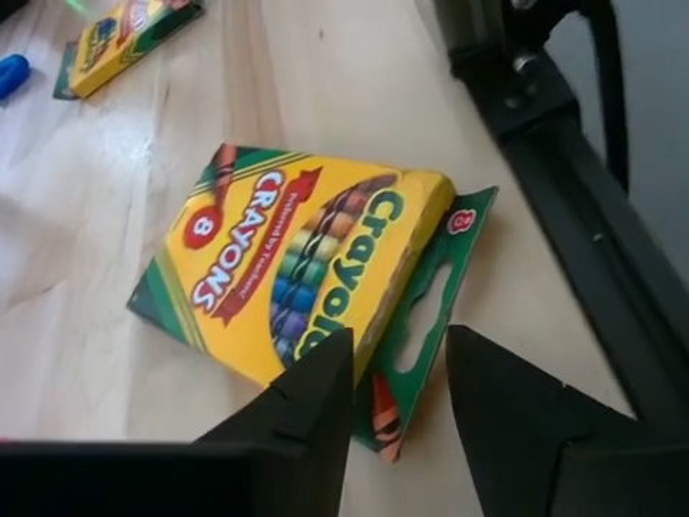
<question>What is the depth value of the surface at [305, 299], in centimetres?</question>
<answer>Roughly 11.8 centimetres.</answer>
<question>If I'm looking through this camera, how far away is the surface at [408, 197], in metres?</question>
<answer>Roughly 0.115 metres.</answer>
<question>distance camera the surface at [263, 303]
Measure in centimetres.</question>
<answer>Roughly 12.4 centimetres.</answer>
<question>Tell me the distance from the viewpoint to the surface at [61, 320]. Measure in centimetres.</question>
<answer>Roughly 19.0 centimetres.</answer>
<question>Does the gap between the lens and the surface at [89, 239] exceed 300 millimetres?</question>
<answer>No.</answer>
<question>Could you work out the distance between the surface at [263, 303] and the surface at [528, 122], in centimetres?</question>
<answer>Roughly 8.2 centimetres.</answer>
